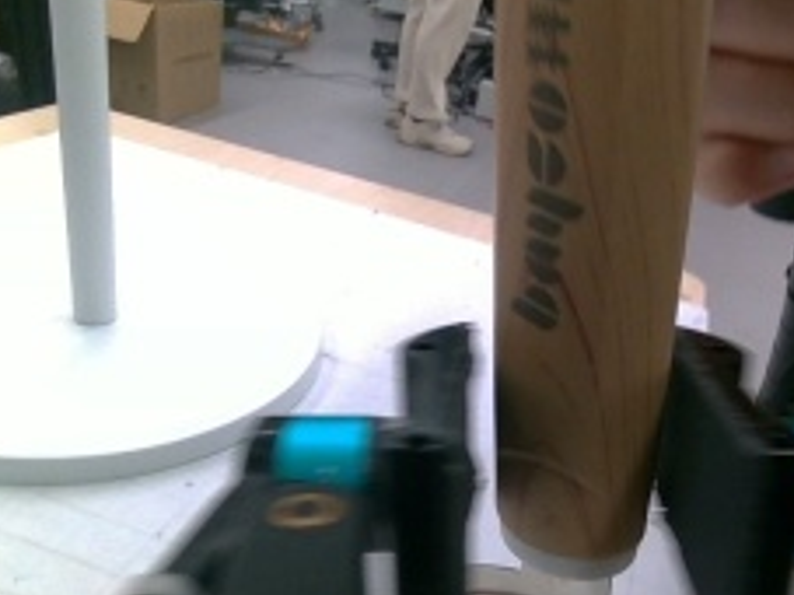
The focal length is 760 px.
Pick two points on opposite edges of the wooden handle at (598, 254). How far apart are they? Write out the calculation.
Actual size ≈ 2.0 cm
Edge pixels: (498, 254), (680, 255)
Apparent size = √((680 - 498)² + (255 - 254)²) = 182 px
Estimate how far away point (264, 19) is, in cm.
358.2
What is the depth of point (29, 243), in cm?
40.1
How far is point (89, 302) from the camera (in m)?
0.34
